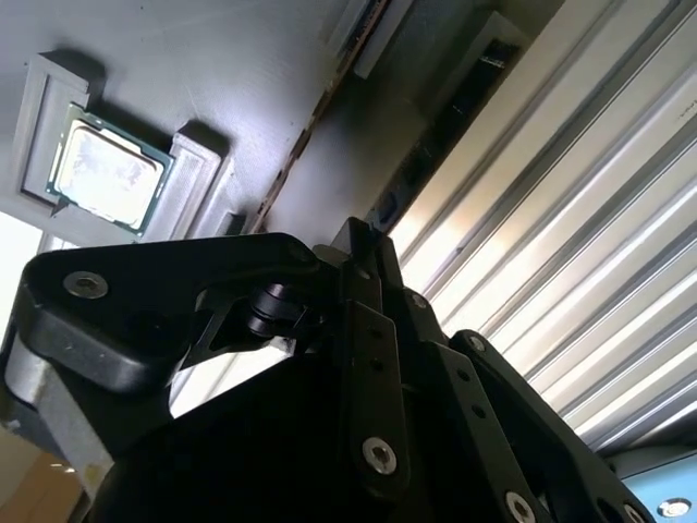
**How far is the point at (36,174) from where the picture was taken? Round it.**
The camera is separated from the point at (36,174) by 6 inches.

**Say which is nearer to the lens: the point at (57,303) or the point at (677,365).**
Measured from the camera, the closer of the point at (57,303) and the point at (677,365) is the point at (57,303).

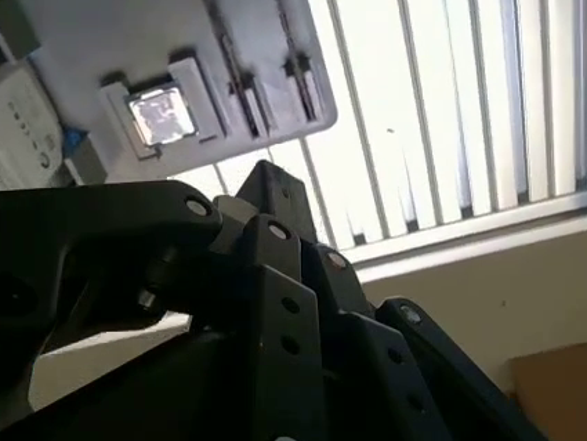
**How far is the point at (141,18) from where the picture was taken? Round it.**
The camera is separated from the point at (141,18) by 12 inches.

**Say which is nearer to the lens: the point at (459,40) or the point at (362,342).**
Measured from the camera, the closer of the point at (459,40) and the point at (362,342) is the point at (362,342).

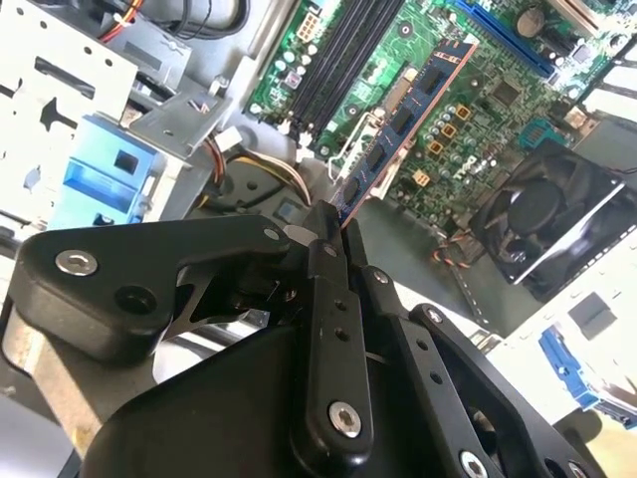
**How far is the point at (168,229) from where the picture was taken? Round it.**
The camera is separated from the point at (168,229) by 4 inches.

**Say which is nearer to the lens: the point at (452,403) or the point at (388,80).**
Measured from the camera, the closer of the point at (452,403) and the point at (388,80) is the point at (452,403).

